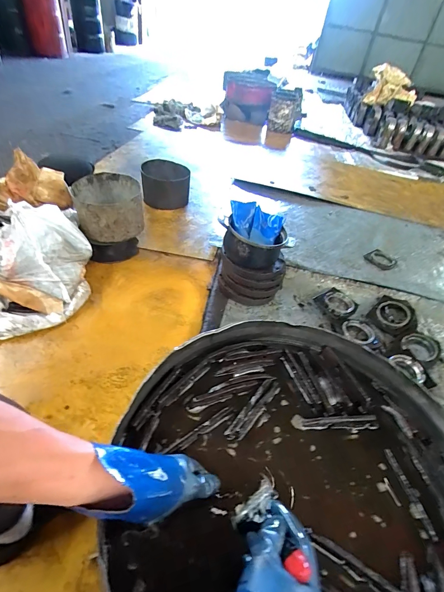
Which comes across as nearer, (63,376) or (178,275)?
(63,376)

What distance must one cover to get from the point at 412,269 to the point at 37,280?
5.616ft

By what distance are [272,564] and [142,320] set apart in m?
0.938

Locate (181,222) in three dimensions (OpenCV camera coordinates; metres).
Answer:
(-0.215, -0.390, 1.653)

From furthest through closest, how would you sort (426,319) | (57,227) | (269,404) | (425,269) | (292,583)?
(425,269) > (426,319) > (57,227) > (269,404) > (292,583)

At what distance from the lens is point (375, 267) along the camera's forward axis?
1.552 metres

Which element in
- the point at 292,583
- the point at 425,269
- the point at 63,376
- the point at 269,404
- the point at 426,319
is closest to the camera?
the point at 292,583

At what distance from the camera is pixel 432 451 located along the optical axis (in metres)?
0.561

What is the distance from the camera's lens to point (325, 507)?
0.469m

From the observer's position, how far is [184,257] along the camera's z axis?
1.481 m

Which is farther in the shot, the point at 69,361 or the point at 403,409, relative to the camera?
the point at 69,361

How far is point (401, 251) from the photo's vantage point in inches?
67.15

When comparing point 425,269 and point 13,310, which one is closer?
point 13,310

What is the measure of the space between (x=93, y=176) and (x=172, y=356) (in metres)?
1.042

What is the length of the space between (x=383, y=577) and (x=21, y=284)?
117.5 cm

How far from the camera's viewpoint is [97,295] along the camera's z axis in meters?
1.224

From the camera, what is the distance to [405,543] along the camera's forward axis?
44.6 cm

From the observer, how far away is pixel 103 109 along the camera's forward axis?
2.443m

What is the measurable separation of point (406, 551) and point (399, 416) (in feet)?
0.713

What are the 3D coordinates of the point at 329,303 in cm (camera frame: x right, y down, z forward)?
(44.4, 3.1, 128.7)

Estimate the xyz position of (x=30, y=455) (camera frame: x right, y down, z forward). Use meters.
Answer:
(-0.197, 0.164, 0.321)

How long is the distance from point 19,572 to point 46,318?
69.2 cm

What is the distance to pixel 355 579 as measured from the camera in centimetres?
40.8
